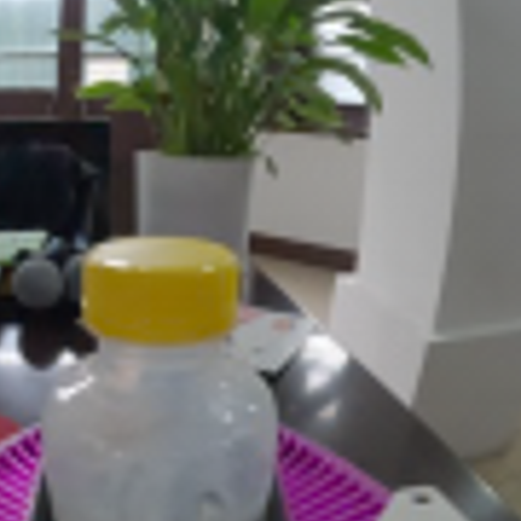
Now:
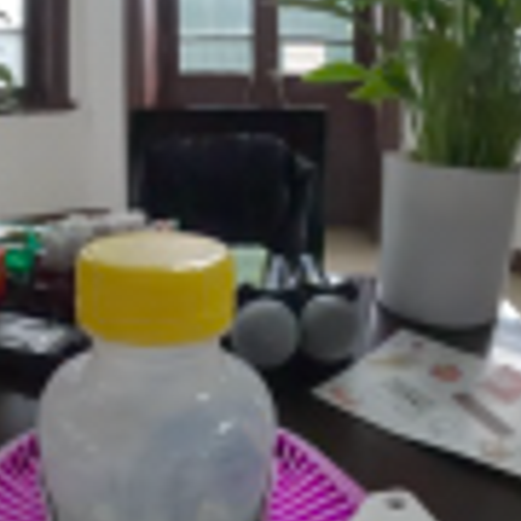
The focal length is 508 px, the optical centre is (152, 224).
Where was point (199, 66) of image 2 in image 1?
[6, 83]
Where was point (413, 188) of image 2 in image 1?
[156, 175]
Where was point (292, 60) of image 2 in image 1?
[95, 76]
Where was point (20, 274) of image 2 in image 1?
out of view
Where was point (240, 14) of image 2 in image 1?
[47, 32]
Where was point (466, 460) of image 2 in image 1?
hidden
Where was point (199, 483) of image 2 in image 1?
moved
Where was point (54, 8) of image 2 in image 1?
out of view
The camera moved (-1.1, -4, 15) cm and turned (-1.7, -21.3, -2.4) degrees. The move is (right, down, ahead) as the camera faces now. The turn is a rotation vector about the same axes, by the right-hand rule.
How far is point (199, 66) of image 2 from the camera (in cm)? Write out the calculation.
Same point in image 1: (6, 83)
Lens distortion: too large to triangulate
Depth by eye ≈ 343.2 cm
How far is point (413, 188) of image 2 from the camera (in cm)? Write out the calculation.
Same point in image 1: (156, 175)
Lens distortion: too large to triangulate
Depth by eye ≈ 43.9 cm
